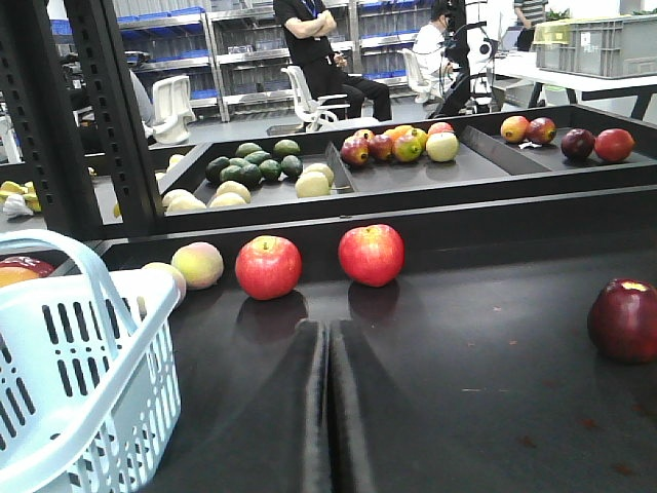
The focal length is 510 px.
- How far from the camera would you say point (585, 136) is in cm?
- ~119.1 cm
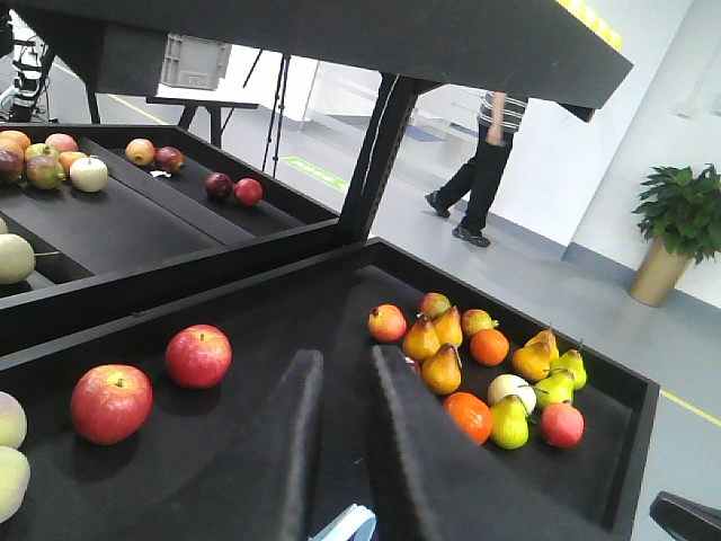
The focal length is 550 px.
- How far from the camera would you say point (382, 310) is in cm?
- ~107.8 cm
